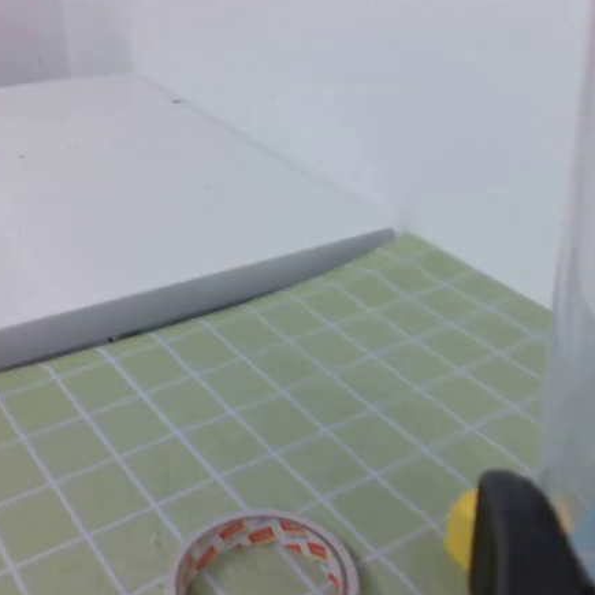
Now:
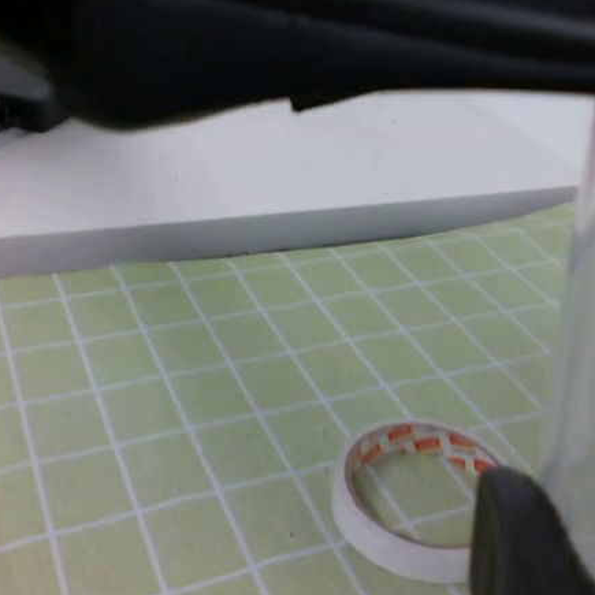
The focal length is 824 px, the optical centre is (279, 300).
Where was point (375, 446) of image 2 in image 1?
[209, 549]
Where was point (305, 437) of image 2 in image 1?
[138, 551]
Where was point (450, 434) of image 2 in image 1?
[281, 521]
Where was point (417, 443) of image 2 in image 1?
[252, 536]
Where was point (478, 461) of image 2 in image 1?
[311, 544]
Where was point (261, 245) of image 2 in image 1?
[85, 338]
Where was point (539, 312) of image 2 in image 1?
[361, 368]
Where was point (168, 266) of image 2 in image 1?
out of view
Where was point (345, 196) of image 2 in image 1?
[164, 274]
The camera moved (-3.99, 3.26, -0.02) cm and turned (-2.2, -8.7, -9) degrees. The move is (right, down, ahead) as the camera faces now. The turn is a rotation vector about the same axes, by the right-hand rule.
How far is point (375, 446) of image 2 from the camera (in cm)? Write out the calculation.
Same point in image 1: (209, 549)
Lens distortion: small
Without the rotation = (209, 549) rotated by (2.2, 8.7, 9) degrees = (299, 510)
Disparity in x = 299 − 375 = -76 px
Pixels from centre = 299 − 279 = 20 px
Depth = (focal length × move right − pixels from centre × move ahead) ÷ disparity = (824 × (-3.99) − 20 × (-0.02)) ÷ (-76) = (-3287.76 − (-0.4)) ÷ (-76) = -3287.36 ÷ (-76) = 43.3 cm
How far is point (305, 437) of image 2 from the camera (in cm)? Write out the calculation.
Same point in image 1: (138, 551)
Lens distortion: small
Without the rotation = (138, 551) rotated by (2.2, 8.7, 9) degrees = (231, 498)
Disparity in x = 231 − 305 = -74 px
Pixels from centre = 231 − 279 = -48 px
Depth = (focal length × move right − pixels from centre × move ahead) ÷ disparity = (824 × (-3.99) − (-48) × (-0.02)) ÷ (-74) = (-3287.76 − 0.96) ÷ (-74) = -3288.72 ÷ (-74) = 44.4 cm
